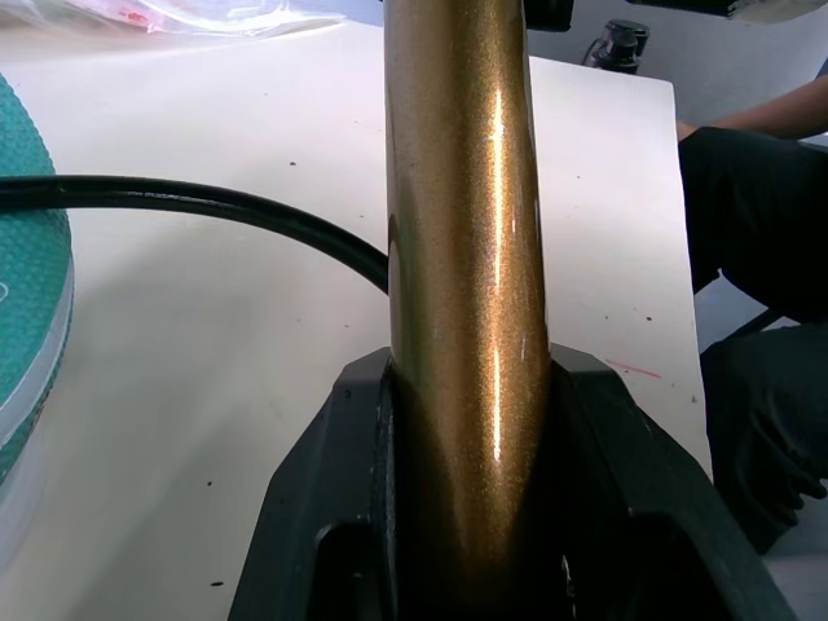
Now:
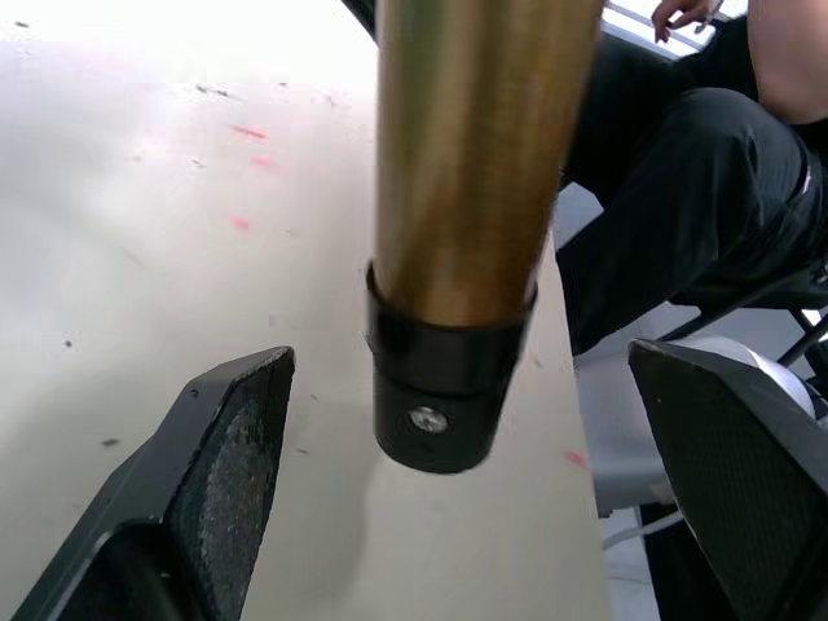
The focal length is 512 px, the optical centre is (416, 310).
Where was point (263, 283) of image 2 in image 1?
hidden
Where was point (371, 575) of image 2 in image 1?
out of view
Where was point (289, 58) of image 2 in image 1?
hidden
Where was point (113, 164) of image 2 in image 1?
[280, 327]
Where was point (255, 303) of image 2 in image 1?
hidden
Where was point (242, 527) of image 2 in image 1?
on the gripper
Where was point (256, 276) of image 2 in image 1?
hidden
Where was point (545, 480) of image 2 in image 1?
out of view
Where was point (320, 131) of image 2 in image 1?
hidden
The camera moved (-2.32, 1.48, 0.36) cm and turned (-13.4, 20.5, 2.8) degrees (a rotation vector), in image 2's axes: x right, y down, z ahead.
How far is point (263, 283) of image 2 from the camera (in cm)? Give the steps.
Match in image 1: hidden, so can't triangulate
Depth by eye: about 15.7 cm
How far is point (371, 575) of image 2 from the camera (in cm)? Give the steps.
Match in image 1: out of view, so can't triangulate
Depth by eye: about 11.2 cm
